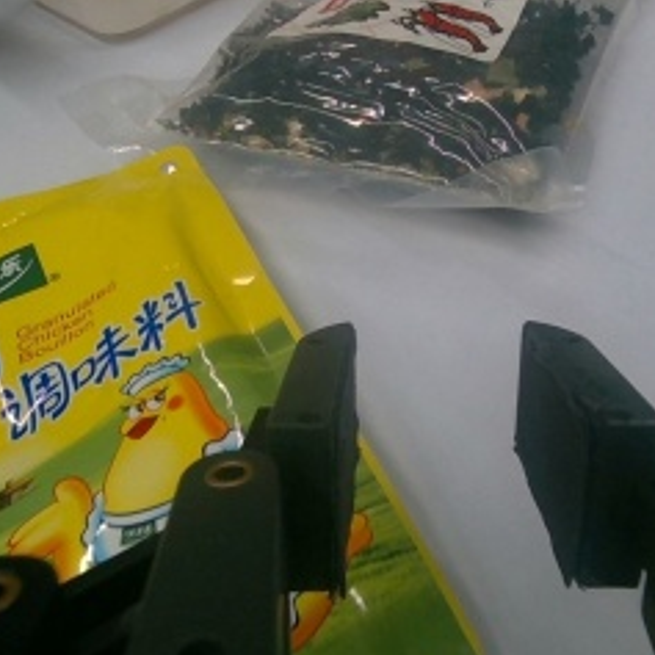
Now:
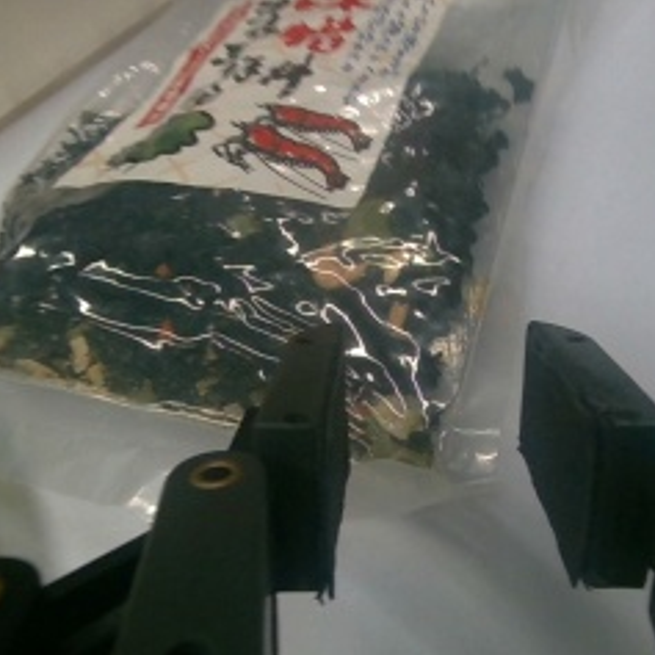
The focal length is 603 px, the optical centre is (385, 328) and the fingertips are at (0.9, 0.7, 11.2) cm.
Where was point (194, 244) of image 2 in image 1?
[382, 71]
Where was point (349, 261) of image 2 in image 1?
[489, 88]
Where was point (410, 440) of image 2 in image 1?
[529, 185]
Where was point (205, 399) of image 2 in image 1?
[386, 161]
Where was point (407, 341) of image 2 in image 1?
[527, 135]
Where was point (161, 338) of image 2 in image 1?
[361, 118]
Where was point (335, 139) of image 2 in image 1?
[478, 25]
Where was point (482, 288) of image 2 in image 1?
[574, 118]
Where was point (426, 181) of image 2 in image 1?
[541, 55]
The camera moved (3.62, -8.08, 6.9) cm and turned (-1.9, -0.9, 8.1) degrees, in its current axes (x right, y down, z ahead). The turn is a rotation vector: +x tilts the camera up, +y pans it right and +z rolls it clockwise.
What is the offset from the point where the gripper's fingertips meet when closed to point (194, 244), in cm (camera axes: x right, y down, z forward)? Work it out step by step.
Match in image 1: (382, 71)
Lens distortion: small
Without the rotation = (382, 71) rotated by (1.9, 0.9, -8.1) degrees = (353, 50)
Shift in y = 50 - 244 = -194 px
Pixels from centre = 50 - 328 = -278 px
Depth = (focal length * move down - pixels from centre * move ahead) / shift = (603 * (-8.08) - (-278) * 6.9) / (-194) = (-4872.24 - (-1918.2)) / (-194) = -2954.04 / (-194) = 15.2 cm
Right of the camera = (x - centre x) * depth / focal length = (194 - 385) * 15.2 / 603 = -4.8 cm
Down from the camera = (y - centre y) * depth / focal length = (244 - 328) * 15.2 / 603 = -2.1 cm
From the fingertips = (right, down, depth) - fingertips = (-4.8, -2.1, 15.2) - (0.9, 0.7, 11.2) = (-5.7, -2.8, 4.0) cm
Between the fingers? no
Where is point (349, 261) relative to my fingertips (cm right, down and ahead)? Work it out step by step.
Match in image 1: (489, 88)
Lens distortion: small
Without the rotation = (489, 88) rotated by (1.9, 0.9, -8.1) degrees = (463, 51)
Shift in y = 51 - 261 = -210 px
Pixels from centre = 51 - 328 = -277 px
Depth = (focal length * move down - pixels from centre * move ahead) / shift = (603 * (-8.08) - (-277) * 6.9) / (-210) = (-4872.24 - (-1911.3)) / (-210) = -2960.94 / (-210) = 14.1 cm
Right of the camera = (x - centre x) * depth / focal length = (349 - 385) * 14.1 / 603 = -0.8 cm
Down from the camera = (y - centre y) * depth / focal length = (261 - 328) * 14.1 / 603 = -1.6 cm
From the fingertips = (right, down, depth) - fingertips = (-0.8, -1.6, 14.1) - (0.9, 0.7, 11.2) = (-1.7, -2.3, 2.9) cm
Between the fingers? no
